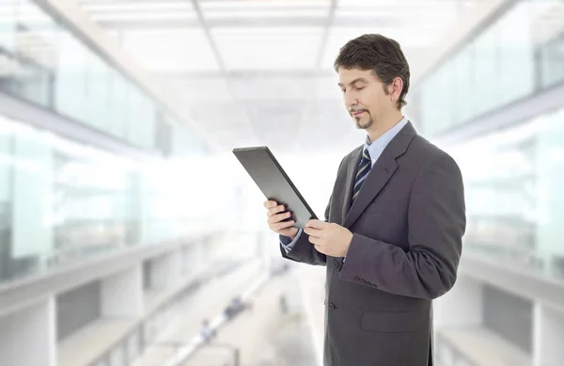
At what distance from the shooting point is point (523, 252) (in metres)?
2.66

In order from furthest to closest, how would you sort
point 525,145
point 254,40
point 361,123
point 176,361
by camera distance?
point 176,361 → point 254,40 → point 525,145 → point 361,123

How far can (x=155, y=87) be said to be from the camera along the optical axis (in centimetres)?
499

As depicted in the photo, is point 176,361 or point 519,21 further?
point 176,361

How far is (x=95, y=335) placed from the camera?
172 inches

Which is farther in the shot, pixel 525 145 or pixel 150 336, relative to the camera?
pixel 150 336

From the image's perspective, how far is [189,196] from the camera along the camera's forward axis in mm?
7449

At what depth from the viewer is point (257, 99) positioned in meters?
5.65

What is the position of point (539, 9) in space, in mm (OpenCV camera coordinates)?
(1270, -854, 2408)

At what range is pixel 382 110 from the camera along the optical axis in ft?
2.97

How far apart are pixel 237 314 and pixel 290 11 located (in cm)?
429

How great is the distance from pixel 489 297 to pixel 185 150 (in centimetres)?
437

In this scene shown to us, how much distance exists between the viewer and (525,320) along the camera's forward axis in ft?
11.8

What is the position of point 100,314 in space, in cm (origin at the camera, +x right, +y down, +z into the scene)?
(-185, 134, 496)

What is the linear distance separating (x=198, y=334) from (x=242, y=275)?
14.2 feet

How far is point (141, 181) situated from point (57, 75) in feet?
7.20

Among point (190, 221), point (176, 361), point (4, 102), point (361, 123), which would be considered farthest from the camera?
point (190, 221)

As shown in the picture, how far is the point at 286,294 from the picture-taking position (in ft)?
25.0

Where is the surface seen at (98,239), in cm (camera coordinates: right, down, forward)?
(-138, 42, 367)

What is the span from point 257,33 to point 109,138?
143 cm

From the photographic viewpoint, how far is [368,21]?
11.4ft

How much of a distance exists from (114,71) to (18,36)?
1.57 meters

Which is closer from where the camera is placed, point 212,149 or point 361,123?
point 361,123
